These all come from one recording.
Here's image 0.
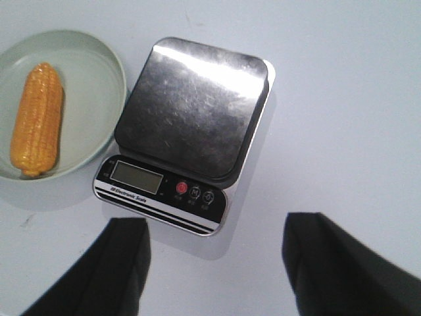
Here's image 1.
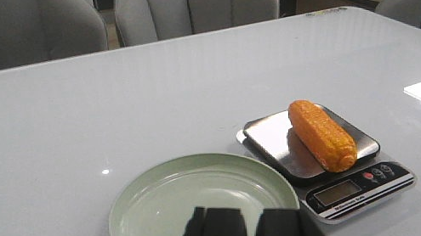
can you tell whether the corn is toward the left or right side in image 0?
left
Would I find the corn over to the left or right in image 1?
right
